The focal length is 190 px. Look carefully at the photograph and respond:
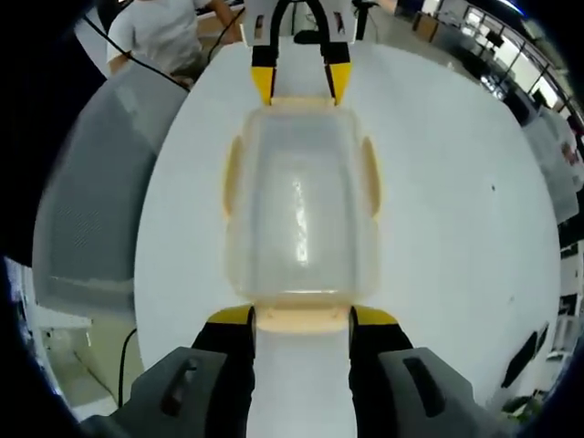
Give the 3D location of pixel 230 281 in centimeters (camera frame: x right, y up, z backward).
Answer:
(-7.2, -6.2, -18.5)

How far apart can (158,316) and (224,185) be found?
0.614 feet

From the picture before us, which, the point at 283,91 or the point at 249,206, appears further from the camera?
the point at 283,91

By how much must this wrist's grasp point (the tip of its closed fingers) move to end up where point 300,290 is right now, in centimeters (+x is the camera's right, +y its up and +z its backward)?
(-1.1, -0.7, -4.0)

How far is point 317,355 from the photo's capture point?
162 mm

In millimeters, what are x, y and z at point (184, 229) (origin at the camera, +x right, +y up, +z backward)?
(-137, -9, -201)

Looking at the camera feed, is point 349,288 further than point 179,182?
No

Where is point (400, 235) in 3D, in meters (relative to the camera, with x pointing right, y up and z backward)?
(0.111, -0.016, -0.194)

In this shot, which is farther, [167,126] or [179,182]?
[167,126]

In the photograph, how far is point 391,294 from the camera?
0.177m

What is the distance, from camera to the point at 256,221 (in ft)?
0.625

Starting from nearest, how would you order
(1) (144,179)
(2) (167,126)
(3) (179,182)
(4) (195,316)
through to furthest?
1. (4) (195,316)
2. (3) (179,182)
3. (1) (144,179)
4. (2) (167,126)

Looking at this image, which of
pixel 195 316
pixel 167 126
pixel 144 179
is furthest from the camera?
pixel 167 126

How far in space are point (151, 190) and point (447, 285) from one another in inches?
16.44

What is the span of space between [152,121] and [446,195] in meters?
0.482

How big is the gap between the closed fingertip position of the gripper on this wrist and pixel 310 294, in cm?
4.1

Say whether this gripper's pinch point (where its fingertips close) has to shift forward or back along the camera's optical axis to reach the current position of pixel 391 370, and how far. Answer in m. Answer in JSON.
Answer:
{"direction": "back", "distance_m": 0.085}

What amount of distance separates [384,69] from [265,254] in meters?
0.440

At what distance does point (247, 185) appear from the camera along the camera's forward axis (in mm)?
209

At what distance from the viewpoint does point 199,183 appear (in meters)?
0.217

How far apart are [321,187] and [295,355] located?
0.580ft

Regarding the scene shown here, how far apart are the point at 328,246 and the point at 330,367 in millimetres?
130

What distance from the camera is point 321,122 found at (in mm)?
232

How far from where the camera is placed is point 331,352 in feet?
0.532

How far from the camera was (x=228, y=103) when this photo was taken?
10.22 inches

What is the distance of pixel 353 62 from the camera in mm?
298

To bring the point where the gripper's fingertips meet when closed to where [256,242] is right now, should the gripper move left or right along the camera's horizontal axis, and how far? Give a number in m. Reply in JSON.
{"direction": "left", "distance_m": 0.053}
